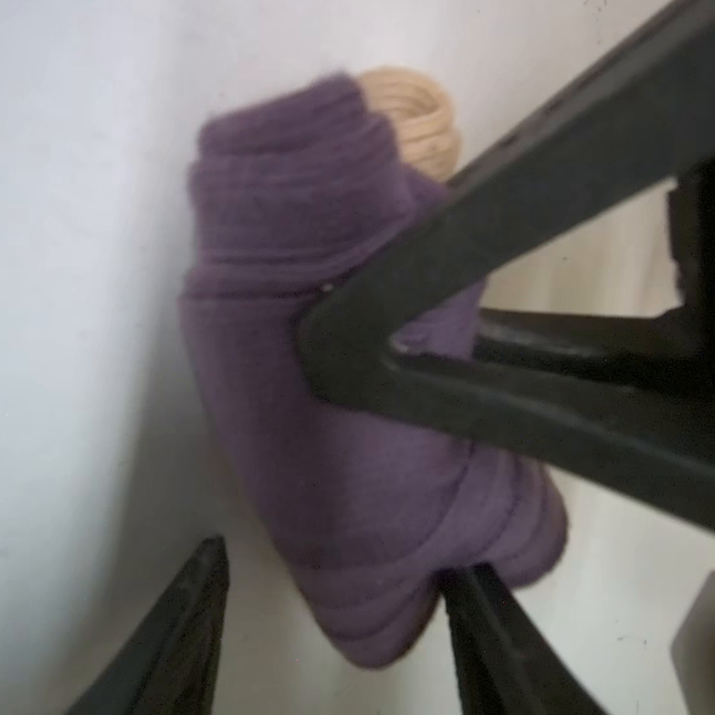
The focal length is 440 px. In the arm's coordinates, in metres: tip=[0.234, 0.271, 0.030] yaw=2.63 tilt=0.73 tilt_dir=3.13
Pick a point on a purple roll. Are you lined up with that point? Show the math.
Purple roll: pixel (264, 383)
Going straight down, the gripper lands at: (331, 563)
Gap right in the picture ≈ -0.016 m
Gap up in the picture ≈ 0.041 m
Picture right, in the arm's axes = (cos(yaw), sin(yaw)) = (cos(2.63), sin(2.63)) = (-0.872, 0.490)
Picture up, in the arm's axes = (-sin(yaw), cos(yaw)) = (-0.490, -0.872)
Move = gap right × picture right + gap up × picture up = -0.016 × (-0.872, 0.490) + 0.041 × (-0.490, -0.872) = (-0.006, -0.044) m
Goal = tip + move = (0.234, 0.271) + (-0.006, -0.044) = (0.228, 0.227) m
Distance to move = √((-0.006)² + (-0.044)²) = 0.044 m
Lined up (within 0.02 m)? 0.044 ≥ 0.02, so no
